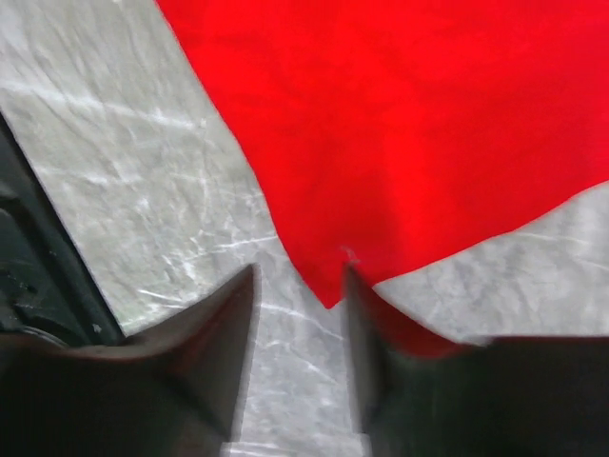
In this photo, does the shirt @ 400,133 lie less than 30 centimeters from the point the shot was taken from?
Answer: Yes
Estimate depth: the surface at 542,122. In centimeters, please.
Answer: About 14.4 centimeters
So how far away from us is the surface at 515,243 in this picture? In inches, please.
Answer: About 6.7 inches
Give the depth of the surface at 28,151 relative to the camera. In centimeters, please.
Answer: About 17.4 centimeters
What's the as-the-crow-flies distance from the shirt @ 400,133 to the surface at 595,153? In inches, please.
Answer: About 3.1 inches
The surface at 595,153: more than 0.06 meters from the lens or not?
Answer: Yes
